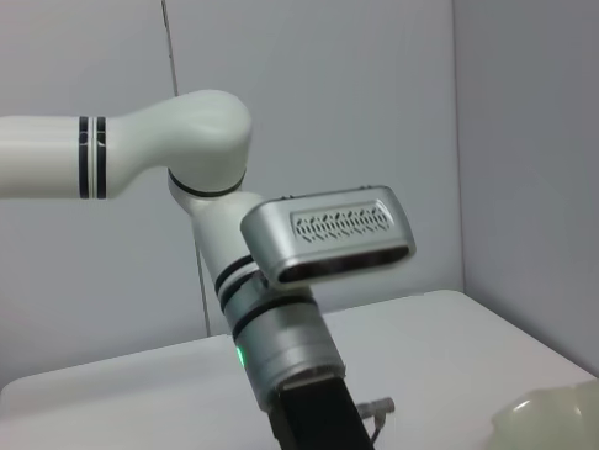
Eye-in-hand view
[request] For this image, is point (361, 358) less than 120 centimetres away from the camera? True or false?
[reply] true
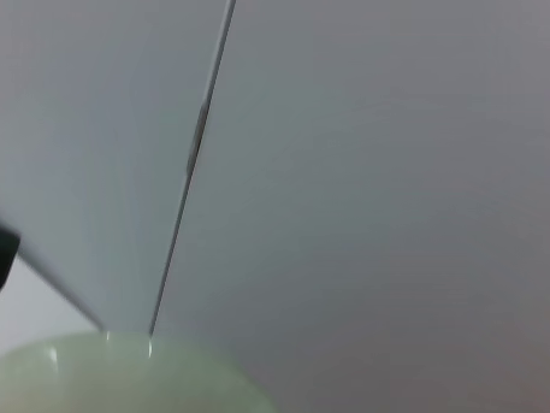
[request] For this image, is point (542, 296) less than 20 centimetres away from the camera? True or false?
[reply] false
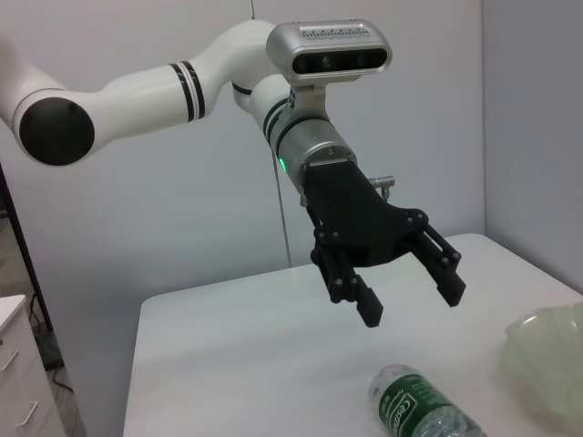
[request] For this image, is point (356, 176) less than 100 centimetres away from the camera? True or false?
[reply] true
